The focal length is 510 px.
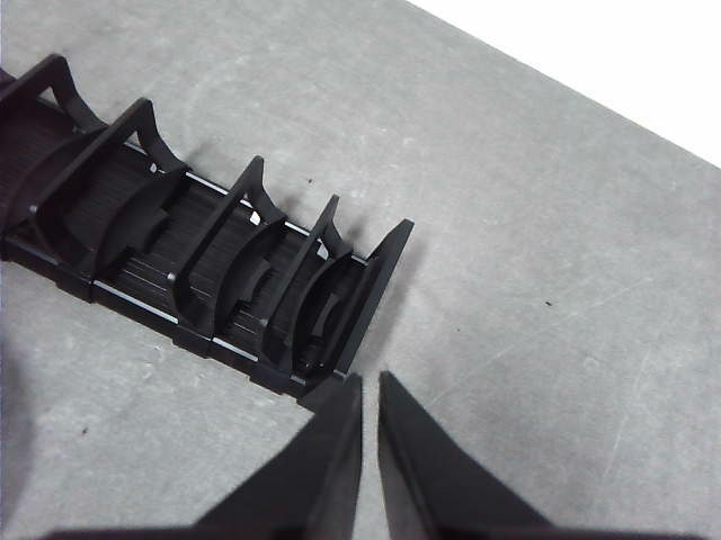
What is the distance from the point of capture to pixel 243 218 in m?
0.368

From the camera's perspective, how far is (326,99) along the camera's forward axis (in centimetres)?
46.9

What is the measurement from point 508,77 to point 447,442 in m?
0.548

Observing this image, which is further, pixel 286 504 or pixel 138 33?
pixel 138 33

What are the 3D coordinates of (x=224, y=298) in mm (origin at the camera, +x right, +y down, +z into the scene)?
(-93, 20, 328)

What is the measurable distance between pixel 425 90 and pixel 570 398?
32.0 cm

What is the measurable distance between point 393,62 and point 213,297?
1.076 ft

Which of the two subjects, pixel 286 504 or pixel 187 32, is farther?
pixel 187 32

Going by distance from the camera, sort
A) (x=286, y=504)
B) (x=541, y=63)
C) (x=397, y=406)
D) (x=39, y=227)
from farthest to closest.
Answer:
1. (x=541, y=63)
2. (x=39, y=227)
3. (x=397, y=406)
4. (x=286, y=504)

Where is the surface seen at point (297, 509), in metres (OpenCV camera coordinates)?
(-0.010, 0.033, 0.070)

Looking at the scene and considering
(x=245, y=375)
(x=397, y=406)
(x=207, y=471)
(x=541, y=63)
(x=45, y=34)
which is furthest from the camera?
(x=541, y=63)

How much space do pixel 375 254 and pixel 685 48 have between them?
1.301 feet

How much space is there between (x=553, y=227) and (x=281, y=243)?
25.5 cm

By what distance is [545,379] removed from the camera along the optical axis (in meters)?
0.391

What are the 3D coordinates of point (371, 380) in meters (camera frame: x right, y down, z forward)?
(0.001, 0.078, 0.353)

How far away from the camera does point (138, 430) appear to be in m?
0.301

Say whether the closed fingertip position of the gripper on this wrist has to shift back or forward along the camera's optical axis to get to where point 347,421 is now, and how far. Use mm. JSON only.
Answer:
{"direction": "back", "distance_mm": 28}

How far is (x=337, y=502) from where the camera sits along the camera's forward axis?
85 mm

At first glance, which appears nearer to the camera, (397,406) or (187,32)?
(397,406)

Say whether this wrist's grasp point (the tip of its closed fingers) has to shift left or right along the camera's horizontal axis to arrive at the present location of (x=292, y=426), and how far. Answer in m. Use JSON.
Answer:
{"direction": "left", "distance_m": 0.050}

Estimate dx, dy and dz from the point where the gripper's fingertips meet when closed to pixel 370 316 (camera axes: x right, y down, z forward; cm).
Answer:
(-0.1, -0.2, 16.8)

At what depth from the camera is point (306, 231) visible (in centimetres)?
37.2

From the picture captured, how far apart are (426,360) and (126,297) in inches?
8.10

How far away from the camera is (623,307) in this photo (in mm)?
447

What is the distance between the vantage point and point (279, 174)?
0.415 m

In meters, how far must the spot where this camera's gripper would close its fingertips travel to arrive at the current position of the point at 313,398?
0.197

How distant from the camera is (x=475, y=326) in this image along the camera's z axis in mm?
397
